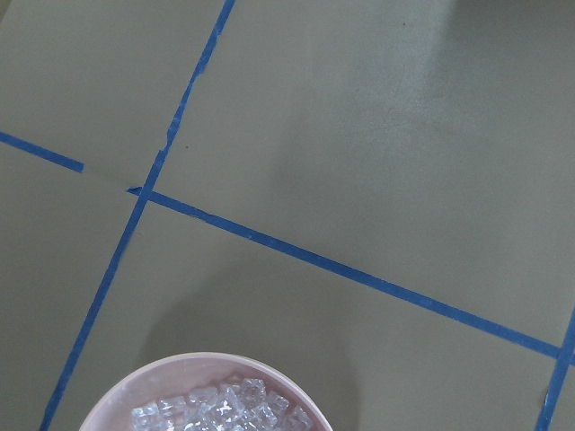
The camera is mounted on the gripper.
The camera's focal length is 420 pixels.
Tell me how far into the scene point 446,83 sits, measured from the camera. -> 39.5 centimetres
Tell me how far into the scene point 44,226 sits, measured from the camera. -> 41.4 centimetres
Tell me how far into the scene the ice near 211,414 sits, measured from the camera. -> 34.0 centimetres
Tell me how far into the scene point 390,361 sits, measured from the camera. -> 36.4 centimetres
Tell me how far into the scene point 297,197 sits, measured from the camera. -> 39.3 centimetres
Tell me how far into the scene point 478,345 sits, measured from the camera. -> 35.9 centimetres
